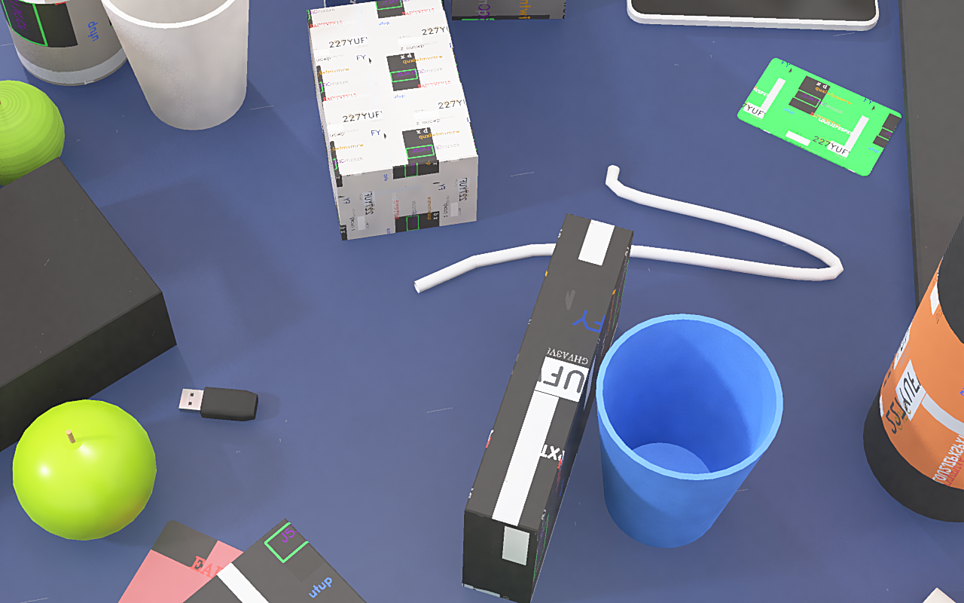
- What's the depth to the box at 393,117?
- Roughly 91.2 cm
- Check whether the distance from the camera to the card at 819,117 exceeds 180 cm.
- No
- How long would a straight line from the box at 393,117 to the card at 819,117 be?
- Roughly 26.7 cm
- camera to the plug at 220,403 distance pls
- Roughly 88.0 cm
- Is the surface at 675,589 less than 50 cm from the camera?
- No
